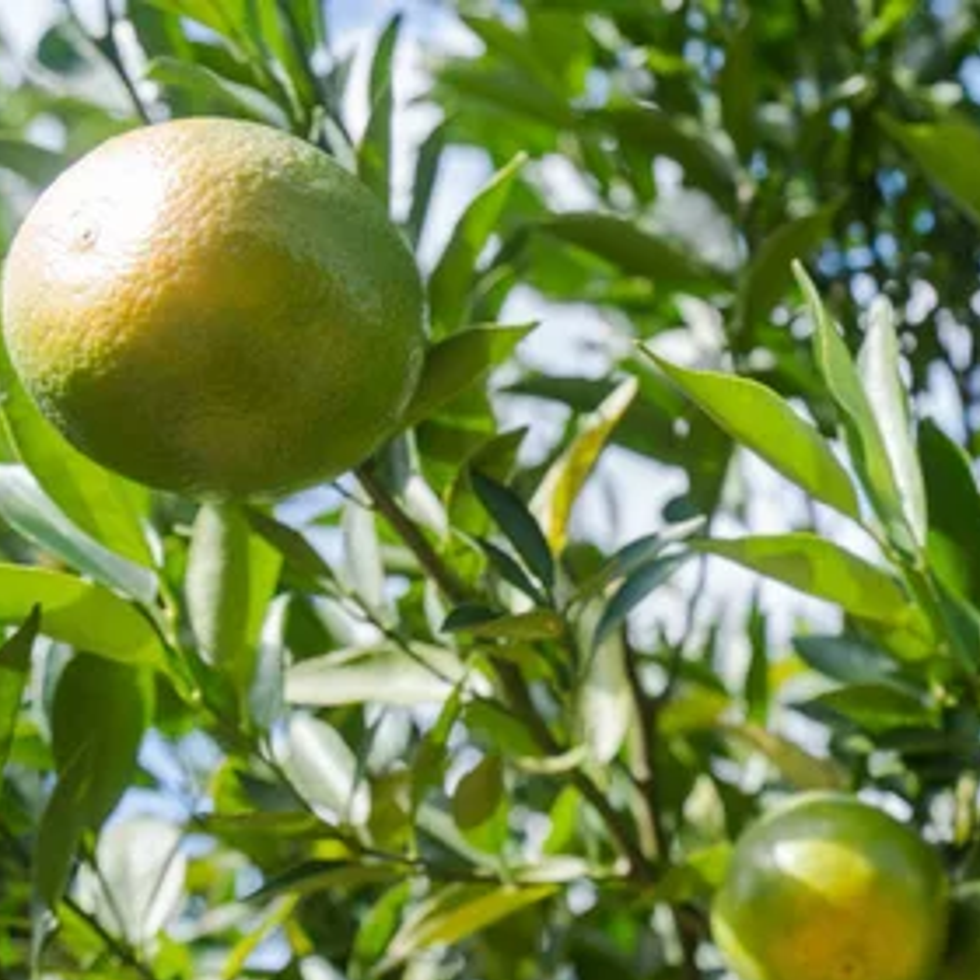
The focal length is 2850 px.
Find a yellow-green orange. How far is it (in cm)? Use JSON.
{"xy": [215, 309], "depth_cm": 46.2}
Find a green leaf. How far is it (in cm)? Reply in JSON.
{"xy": [40, 596], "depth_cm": 50.6}
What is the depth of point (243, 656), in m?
0.545
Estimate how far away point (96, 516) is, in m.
0.537
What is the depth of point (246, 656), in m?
0.547
